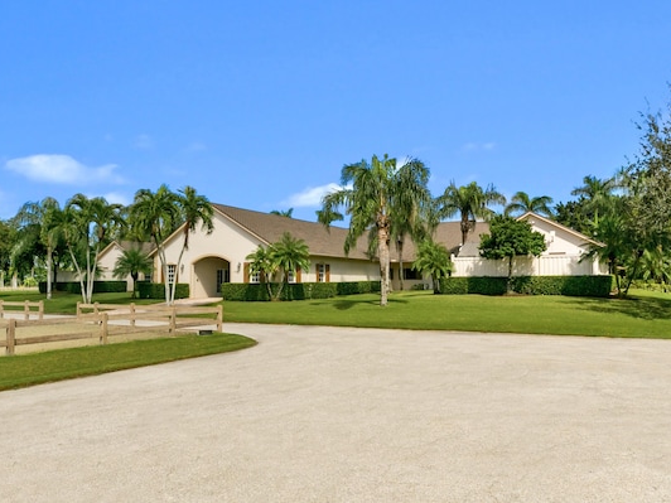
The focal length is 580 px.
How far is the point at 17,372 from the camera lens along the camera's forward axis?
11.7m

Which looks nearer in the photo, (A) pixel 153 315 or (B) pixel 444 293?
(A) pixel 153 315

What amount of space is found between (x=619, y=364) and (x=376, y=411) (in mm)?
7205

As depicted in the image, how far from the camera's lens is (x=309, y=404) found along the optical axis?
8.71 metres

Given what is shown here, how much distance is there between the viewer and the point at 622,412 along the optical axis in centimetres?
797

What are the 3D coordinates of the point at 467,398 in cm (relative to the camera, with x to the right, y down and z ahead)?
(204, 229, 896)

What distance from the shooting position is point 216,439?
266 inches

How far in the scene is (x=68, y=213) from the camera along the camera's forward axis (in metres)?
42.3

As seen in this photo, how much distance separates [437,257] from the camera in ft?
146

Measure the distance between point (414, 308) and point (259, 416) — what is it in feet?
83.4

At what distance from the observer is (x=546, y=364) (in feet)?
41.2

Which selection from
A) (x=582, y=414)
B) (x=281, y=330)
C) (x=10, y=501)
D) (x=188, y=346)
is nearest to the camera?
(x=10, y=501)

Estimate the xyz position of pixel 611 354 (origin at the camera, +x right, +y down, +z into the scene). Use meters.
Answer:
(6.91, 2.59, 14.48)

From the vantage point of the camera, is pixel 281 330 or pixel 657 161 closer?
pixel 281 330

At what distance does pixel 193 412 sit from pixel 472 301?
100.0ft

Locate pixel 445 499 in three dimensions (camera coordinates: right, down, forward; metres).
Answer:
(0.93, 2.09, 4.85)

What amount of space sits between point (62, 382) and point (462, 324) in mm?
16088

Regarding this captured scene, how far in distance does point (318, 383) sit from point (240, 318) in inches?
715

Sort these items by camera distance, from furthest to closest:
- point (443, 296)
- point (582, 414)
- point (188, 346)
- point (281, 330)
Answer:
1. point (443, 296)
2. point (281, 330)
3. point (188, 346)
4. point (582, 414)

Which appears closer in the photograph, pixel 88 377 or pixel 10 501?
pixel 10 501

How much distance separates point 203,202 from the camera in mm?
37525

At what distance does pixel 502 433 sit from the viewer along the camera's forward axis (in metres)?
6.92

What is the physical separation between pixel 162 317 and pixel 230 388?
954cm
